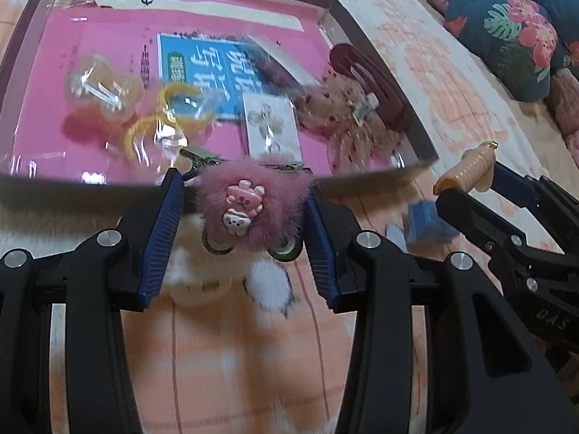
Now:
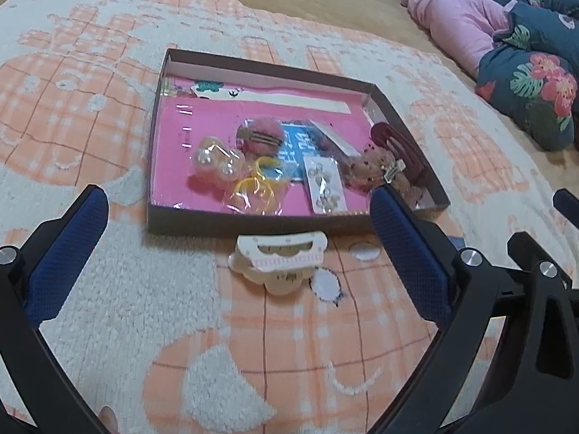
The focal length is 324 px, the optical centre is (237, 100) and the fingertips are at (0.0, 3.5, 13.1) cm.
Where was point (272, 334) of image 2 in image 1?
[187, 366]
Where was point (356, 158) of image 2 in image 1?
[313, 88]
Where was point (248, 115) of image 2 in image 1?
[162, 27]
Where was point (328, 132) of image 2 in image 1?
[273, 51]
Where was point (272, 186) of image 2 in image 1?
[184, 128]
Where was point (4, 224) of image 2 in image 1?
out of view
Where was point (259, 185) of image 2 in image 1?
[164, 128]
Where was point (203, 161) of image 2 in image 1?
[78, 92]
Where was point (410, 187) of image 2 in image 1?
[385, 131]
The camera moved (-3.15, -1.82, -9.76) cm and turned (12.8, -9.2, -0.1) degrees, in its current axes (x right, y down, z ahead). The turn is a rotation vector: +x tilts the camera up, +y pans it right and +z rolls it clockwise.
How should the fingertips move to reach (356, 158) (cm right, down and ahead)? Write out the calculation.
In image 1: (313, 88)
Lens distortion: too large to triangulate
Depth ≈ 32.3 cm
Right of the camera ≈ 12.7 cm
Down from the camera ≈ 6.1 cm
Offset = (right, down, depth) - fingertips = (12.7, 6.1, 32.3) - (0.0, 3.5, 13.1) = (12.7, 2.6, 19.2) cm
Between the fingers? no
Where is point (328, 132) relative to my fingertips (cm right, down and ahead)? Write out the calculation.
In image 1: (273, 51)
Lens distortion: small
With the camera's turn undone = (273, 51) rotated by (-12.8, 9.2, 0.1) degrees = (327, 124)
Parallax in y = 124 - 132 = -8 px, too small to triangulate
Depth ≈ 34.7 cm
Right of the camera ≈ 10.1 cm
Down from the camera ≈ 3.5 cm
Offset = (right, down, depth) - fingertips = (10.1, 3.5, 34.7) - (0.0, 3.5, 13.1) = (10.1, 0.0, 21.6) cm
Between the fingers? no
